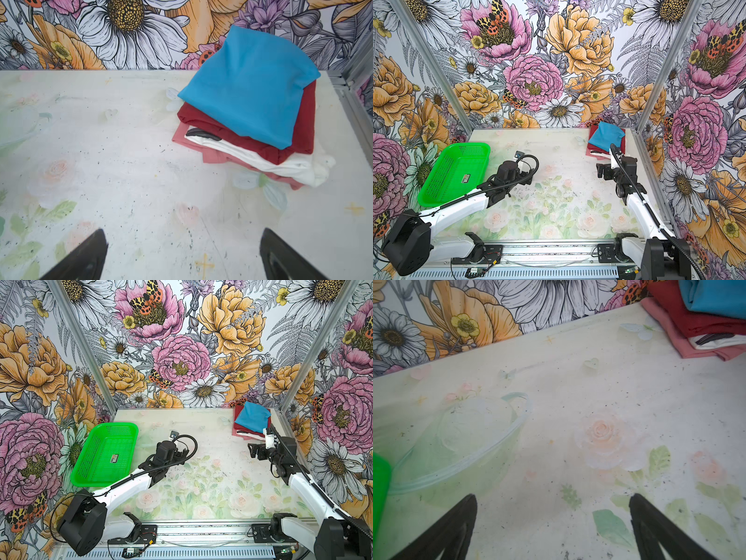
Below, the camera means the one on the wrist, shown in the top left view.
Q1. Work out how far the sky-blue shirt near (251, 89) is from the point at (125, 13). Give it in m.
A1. Best guess: 0.377 m.

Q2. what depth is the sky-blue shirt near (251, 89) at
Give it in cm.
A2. It's 25.6 cm away.

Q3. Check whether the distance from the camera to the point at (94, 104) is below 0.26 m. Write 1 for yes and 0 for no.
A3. 0

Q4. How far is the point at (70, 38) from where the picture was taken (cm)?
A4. Estimated at 48.5 cm.

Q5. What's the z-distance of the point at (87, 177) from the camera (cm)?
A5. The camera is 29.8 cm from the point at (87, 177).

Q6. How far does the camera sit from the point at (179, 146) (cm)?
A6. Approximately 31.8 cm.

